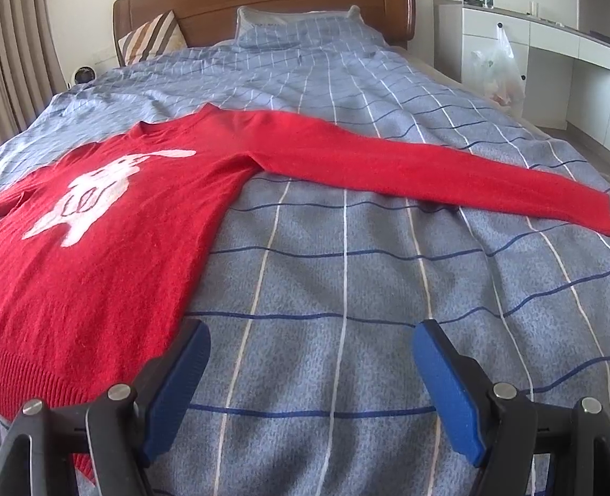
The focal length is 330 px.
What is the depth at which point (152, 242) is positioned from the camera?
8.46 inches

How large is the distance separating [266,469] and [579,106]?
103.68 inches

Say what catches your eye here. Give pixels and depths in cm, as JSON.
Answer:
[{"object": "red sweater", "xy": [103, 245], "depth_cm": 21.4}, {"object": "white desk", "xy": [536, 31], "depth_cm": 108.4}, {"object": "blue checked bed", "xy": [413, 298], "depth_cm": 17.6}]

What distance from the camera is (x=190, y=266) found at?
19.1 centimetres

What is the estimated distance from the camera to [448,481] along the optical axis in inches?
3.98

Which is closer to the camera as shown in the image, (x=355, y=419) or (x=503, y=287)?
(x=355, y=419)

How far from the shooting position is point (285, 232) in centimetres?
22.2

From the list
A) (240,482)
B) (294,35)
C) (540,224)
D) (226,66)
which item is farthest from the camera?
(294,35)

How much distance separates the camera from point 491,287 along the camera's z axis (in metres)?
0.171

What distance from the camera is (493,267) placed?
0.183m

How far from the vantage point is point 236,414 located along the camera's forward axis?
13.1 cm

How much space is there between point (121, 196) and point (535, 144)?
0.419m

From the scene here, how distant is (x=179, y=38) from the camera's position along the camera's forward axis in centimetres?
150.8

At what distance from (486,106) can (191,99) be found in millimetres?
548

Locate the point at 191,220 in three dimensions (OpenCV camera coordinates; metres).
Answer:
(-0.084, -0.020, 0.232)

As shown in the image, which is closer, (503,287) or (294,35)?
(503,287)

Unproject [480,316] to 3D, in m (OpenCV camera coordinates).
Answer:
(0.091, 0.036, 0.151)

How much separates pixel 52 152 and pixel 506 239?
0.739 m
